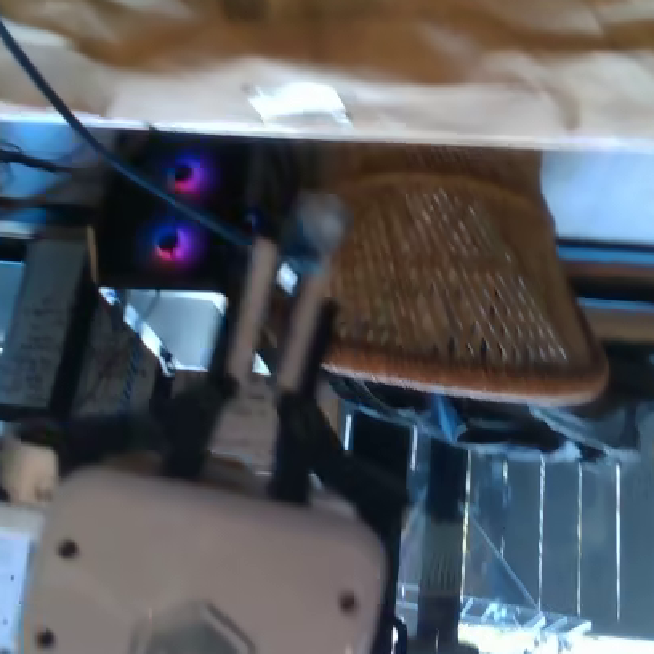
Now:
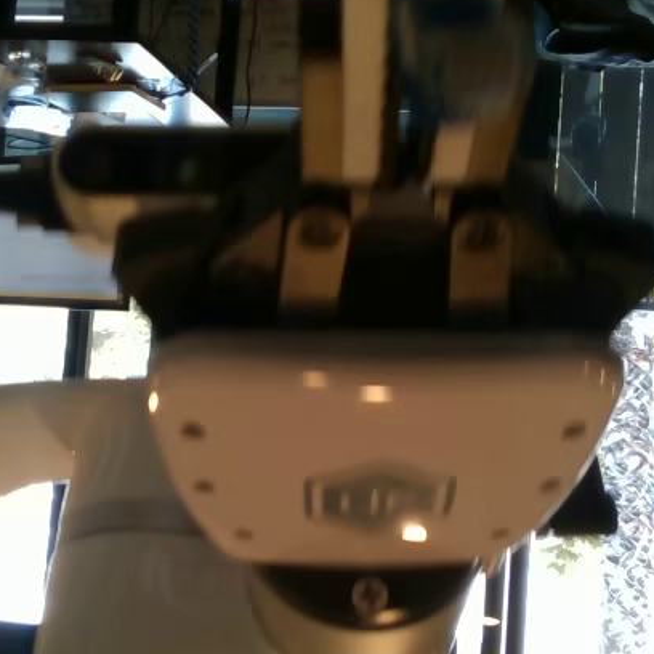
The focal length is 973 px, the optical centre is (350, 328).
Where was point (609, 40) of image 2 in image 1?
[512, 435]
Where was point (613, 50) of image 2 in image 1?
[514, 442]
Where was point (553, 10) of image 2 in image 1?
[462, 407]
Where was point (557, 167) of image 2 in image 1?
[465, 528]
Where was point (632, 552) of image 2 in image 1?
out of view
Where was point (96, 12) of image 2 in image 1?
[31, 368]
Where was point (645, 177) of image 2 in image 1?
[549, 542]
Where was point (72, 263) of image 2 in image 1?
out of view
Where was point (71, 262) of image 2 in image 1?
out of view
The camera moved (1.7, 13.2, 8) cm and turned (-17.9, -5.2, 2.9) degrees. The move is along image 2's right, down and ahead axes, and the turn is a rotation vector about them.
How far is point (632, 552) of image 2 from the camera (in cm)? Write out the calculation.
Match in image 1: out of view, so can't triangulate
Estimated depth ≈ 359.7 cm
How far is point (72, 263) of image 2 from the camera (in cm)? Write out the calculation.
Match in image 1: out of view, so can't triangulate
Estimated depth ≈ 223.4 cm
